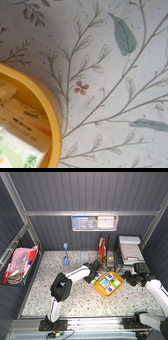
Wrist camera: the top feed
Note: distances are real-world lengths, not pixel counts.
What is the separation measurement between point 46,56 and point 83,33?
38 mm

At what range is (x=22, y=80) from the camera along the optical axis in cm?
16.4

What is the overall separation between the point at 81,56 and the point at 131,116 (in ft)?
0.21

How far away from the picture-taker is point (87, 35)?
0.740 ft

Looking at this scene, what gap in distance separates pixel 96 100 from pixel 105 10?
73 mm

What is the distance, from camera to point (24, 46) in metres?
0.23

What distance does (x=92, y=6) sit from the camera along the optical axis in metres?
0.22

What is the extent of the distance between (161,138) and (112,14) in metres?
0.10

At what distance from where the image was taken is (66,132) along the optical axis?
0.771 ft

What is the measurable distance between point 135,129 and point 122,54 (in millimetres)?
60

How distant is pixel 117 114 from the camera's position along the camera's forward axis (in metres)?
0.23

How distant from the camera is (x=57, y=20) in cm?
22.7

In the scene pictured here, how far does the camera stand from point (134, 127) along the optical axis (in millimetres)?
228

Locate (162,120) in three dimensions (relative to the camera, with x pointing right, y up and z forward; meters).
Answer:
(0.058, -0.028, 0.225)

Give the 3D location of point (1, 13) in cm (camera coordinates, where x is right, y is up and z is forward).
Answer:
(-8.3, 6.9, 23.2)

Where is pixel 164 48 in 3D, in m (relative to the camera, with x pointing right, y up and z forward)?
(0.057, 0.026, 0.221)

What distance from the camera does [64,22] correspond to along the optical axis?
0.23 meters
